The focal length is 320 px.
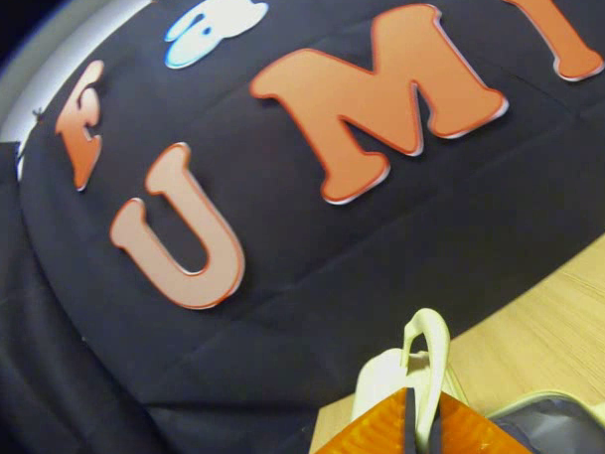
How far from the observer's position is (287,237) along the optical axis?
23.70 inches

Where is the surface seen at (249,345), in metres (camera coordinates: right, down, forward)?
(-0.129, 0.275, 0.637)

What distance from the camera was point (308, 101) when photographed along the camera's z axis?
0.552m

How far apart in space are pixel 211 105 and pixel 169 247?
33.5cm

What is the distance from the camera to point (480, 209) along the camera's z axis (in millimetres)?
533

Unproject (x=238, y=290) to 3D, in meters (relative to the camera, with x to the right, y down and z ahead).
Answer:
(-0.135, 0.139, 0.630)

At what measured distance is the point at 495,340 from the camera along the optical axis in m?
0.468

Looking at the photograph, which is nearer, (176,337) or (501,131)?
(501,131)

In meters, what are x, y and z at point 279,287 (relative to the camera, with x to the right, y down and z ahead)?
(-0.049, 0.131, 0.616)

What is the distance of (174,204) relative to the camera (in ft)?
2.095

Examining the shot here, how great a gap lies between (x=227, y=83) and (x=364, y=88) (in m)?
0.277

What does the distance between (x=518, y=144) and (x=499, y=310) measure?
0.398 metres

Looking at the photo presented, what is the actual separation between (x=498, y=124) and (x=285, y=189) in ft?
1.395

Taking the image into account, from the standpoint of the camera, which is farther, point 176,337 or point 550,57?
point 176,337

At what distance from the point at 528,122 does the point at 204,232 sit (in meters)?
0.690

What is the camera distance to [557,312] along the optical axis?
0.402m

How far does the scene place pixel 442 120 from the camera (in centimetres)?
50.3

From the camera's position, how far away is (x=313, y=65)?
0.541 m

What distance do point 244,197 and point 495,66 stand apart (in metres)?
0.568

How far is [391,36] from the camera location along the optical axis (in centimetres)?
49.8
